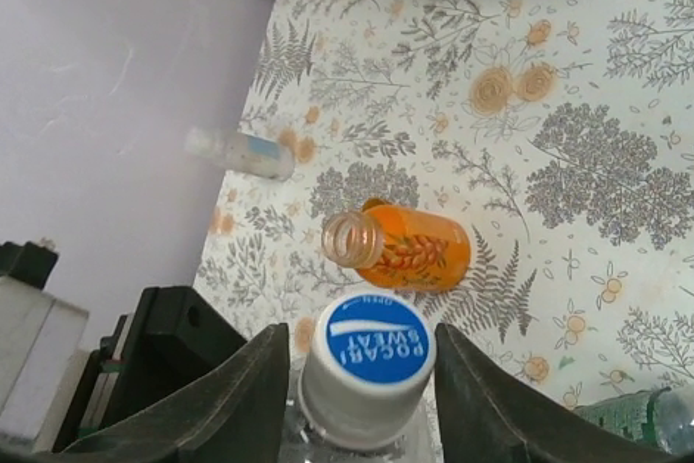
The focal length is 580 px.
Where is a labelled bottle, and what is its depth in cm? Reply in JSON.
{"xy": [400, 246], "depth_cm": 41.1}
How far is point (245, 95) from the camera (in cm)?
77.8
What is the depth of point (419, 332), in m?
0.134
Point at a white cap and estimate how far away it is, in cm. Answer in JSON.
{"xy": [370, 361], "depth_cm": 12.7}
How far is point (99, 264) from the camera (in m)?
0.737
